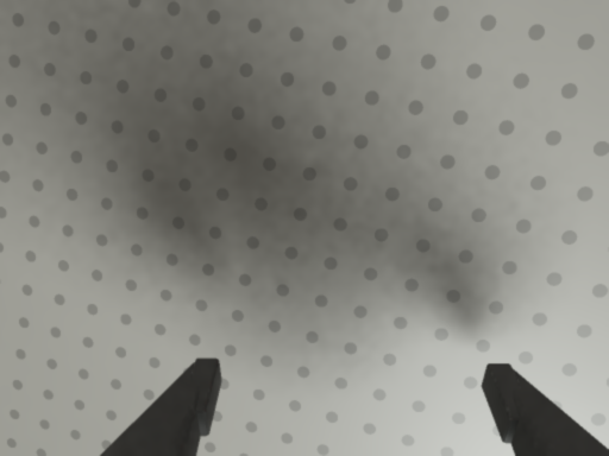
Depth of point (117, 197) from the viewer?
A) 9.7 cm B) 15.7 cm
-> B
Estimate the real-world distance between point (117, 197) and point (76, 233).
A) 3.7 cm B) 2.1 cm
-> B
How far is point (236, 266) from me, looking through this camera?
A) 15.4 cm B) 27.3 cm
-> A
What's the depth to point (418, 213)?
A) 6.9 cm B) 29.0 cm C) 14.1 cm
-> C
